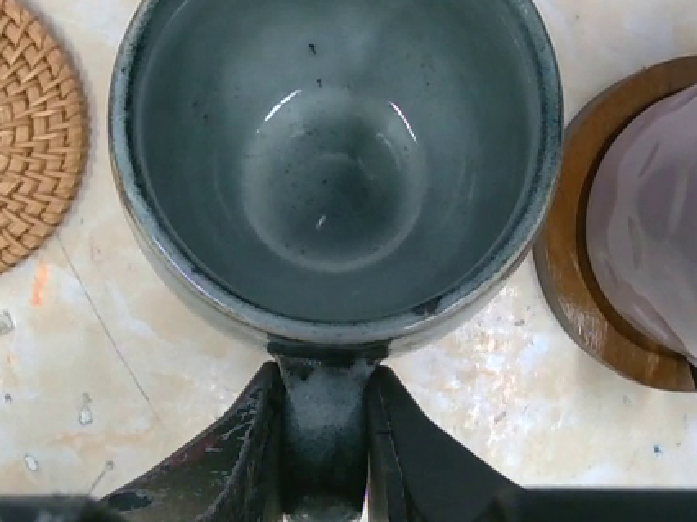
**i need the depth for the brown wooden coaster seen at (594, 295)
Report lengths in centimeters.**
21 centimeters, roughly.

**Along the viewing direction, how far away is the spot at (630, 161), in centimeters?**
Close to 18 centimeters.

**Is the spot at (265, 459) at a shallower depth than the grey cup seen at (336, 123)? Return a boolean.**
True

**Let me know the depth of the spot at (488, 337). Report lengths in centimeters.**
The depth is 22 centimeters.

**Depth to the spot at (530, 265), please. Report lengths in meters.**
Estimated at 0.21 meters.

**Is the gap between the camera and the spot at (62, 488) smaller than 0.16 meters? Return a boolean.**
False

